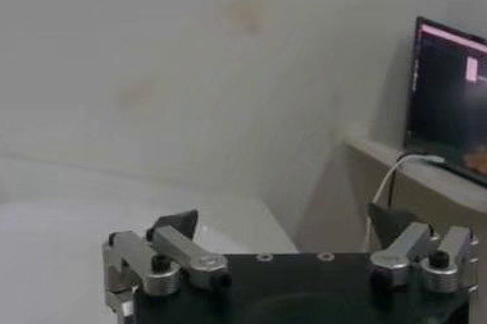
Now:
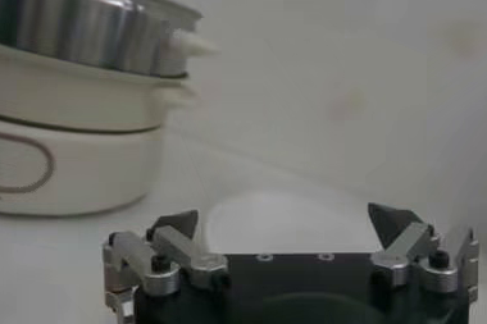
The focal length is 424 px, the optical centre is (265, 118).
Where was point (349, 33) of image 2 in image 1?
[130, 11]
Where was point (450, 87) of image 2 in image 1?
[241, 63]
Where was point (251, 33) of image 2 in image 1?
[11, 13]
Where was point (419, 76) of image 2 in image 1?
[209, 53]
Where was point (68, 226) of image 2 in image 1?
out of view
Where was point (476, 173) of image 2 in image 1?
[273, 145]
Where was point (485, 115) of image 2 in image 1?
[275, 89]
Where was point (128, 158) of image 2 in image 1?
out of view
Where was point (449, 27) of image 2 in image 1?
[233, 2]
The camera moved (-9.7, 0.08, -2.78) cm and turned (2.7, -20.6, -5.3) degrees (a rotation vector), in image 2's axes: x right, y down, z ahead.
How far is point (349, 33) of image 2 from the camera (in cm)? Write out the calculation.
Same point in image 1: (130, 11)
Lens distortion: small
Without the rotation = (130, 11) rotated by (-2.7, 20.6, 5.3) degrees = (296, 32)
Disparity in x = 296 - 349 = -53 px
Pixels from centre = 296 - 265 = 31 px
Depth = (focal length * move right - pixels from centre * move ahead) / disparity = (424 * (-9.7) - 31 * (-2.78)) / (-53) = (-4112.8 - (-86.18)) / (-53) = -4026.62 / (-53) = 76.0 cm
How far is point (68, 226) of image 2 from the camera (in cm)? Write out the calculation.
Same point in image 1: out of view, so can't triangulate
Depth ≈ 39.4 cm
